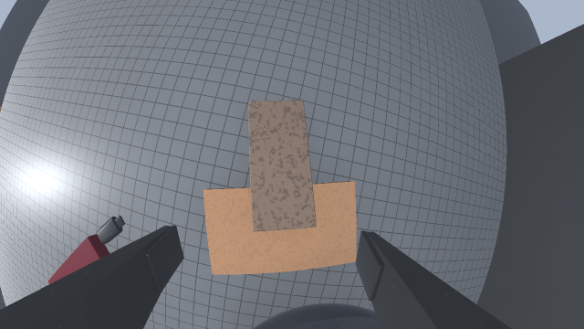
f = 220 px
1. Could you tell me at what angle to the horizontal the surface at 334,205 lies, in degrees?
0
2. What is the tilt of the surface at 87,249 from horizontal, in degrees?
1
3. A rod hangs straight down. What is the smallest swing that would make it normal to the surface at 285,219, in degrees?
11
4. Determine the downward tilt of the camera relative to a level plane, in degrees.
81
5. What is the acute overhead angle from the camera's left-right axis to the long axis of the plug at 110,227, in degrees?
34
